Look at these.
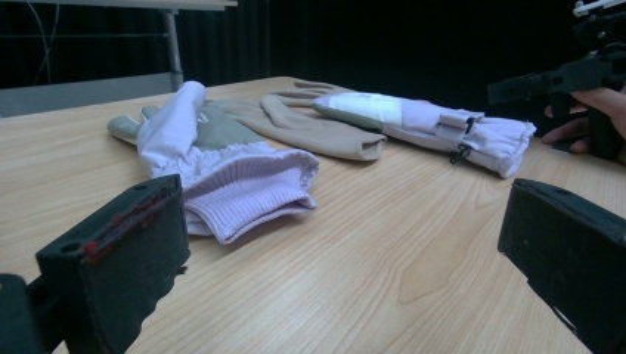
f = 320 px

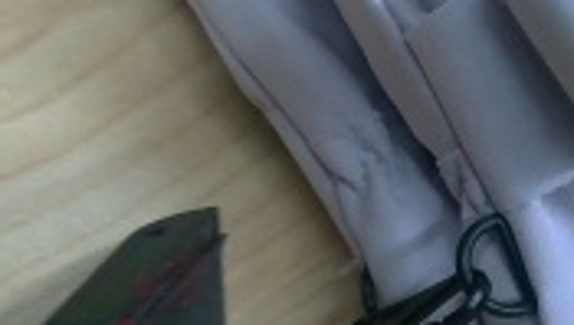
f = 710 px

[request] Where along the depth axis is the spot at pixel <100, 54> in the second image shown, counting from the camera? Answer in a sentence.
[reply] The z-distance from the camera to the spot at pixel <100, 54> in the second image shown is 5.0 in.
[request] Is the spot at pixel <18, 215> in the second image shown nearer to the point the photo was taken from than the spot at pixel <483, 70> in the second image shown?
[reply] No
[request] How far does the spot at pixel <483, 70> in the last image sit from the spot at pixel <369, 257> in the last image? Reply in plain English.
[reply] Straight-line distance, the spot at pixel <369, 257> in the last image to the spot at pixel <483, 70> in the last image: 1.2 in.
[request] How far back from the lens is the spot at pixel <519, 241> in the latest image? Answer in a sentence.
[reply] Measured from the camera, the spot at pixel <519, 241> in the latest image is 3.4 in away.
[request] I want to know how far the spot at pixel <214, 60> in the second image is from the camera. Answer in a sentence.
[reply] In camera coordinates, the spot at pixel <214, 60> in the second image has a depth of 5.3 in.
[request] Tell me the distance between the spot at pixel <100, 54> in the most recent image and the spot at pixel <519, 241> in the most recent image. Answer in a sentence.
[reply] The segment joining the spot at pixel <100, 54> in the most recent image and the spot at pixel <519, 241> in the most recent image has a length of 3.1 in.
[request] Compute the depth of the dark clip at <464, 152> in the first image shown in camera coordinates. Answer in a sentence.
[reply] The distance from the camera to the dark clip at <464, 152> in the first image shown is 12.4 in.
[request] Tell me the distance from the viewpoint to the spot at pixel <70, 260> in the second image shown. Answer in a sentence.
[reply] The spot at pixel <70, 260> in the second image shown has a depth from the camera of 4.3 in.
